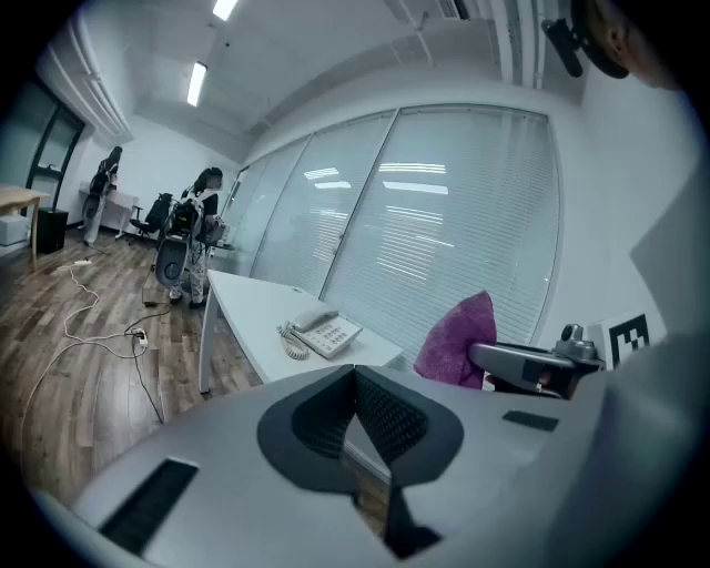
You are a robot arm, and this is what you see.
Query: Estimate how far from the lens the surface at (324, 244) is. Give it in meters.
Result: about 1.116 m
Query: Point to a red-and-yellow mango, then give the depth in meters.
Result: I don't see the red-and-yellow mango anywhere in the frame.
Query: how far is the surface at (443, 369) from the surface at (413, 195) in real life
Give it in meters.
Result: about 0.925 m
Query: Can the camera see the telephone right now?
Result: yes
